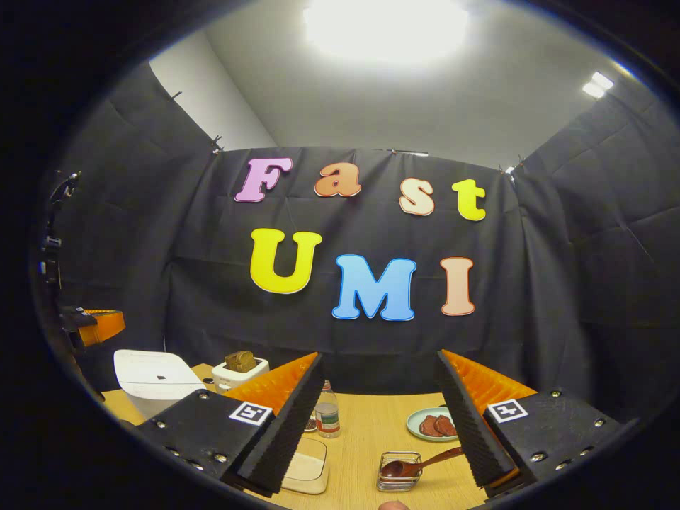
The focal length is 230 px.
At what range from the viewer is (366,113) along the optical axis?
217.6cm

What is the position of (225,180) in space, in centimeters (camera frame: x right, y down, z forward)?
(-67.3, -47.3, 113.1)

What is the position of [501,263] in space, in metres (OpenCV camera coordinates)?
(0.757, 0.041, 0.884)

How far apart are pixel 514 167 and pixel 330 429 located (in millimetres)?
1786

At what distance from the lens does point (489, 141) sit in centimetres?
198.1

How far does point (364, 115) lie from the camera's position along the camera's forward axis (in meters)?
2.20

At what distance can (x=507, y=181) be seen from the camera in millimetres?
1060

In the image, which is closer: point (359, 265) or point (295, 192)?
point (359, 265)

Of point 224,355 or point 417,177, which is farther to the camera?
point 417,177

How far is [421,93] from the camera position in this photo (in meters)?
1.68

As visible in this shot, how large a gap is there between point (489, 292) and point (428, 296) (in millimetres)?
301

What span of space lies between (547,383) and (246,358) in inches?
42.32

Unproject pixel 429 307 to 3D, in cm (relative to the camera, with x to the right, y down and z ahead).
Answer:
(36.4, 24.5, 86.7)

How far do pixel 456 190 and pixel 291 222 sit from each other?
2.877ft

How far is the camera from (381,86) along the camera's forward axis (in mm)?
1722

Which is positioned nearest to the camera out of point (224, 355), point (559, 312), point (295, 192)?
point (559, 312)

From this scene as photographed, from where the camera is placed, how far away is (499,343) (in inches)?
28.62

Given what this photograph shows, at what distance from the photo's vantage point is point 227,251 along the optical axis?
100.8 centimetres

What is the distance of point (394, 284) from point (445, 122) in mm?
2316

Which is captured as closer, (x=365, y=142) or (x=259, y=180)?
(x=259, y=180)

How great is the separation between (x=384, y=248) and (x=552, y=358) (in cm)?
90.2

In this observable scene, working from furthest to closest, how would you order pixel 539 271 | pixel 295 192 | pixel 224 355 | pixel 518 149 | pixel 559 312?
pixel 518 149
pixel 295 192
pixel 224 355
pixel 539 271
pixel 559 312

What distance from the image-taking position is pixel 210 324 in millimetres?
918
